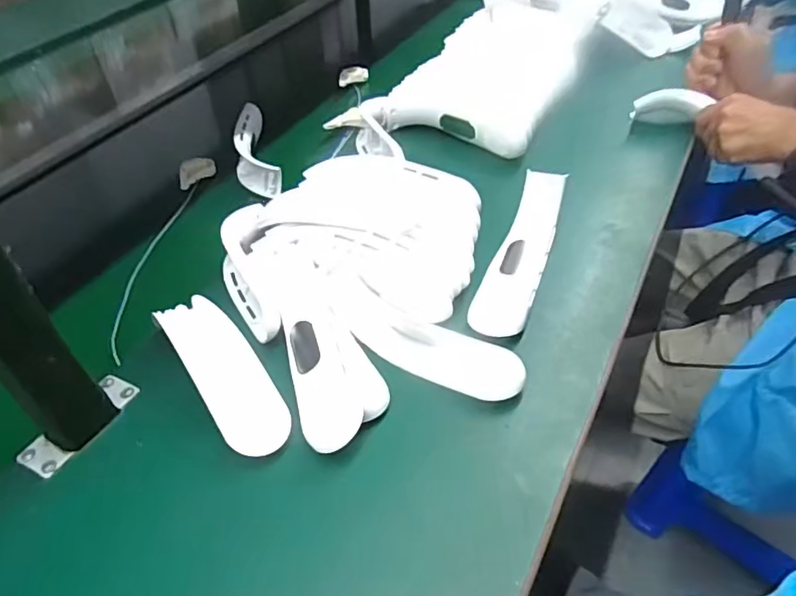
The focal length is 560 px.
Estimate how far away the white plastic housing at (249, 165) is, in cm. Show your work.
Edge pixels: (242, 107), (273, 198)
Actual span ≈ 12.6 cm
Apparent span = √((273 - 242)² + (198 - 107)²) = 96 px
Distance from the camera = focal length × actual span / apparent span = 560 × 12.6 / 96 = 73.5 cm
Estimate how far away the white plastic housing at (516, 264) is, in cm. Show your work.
Edge pixels: (549, 173), (490, 338)
Actual span ≈ 16.6 cm
Apparent span = √((549 - 490)² + (338 - 173)²) = 175 px
Distance from the camera = focal length × actual span / apparent span = 560 × 16.6 / 175 = 53.1 cm
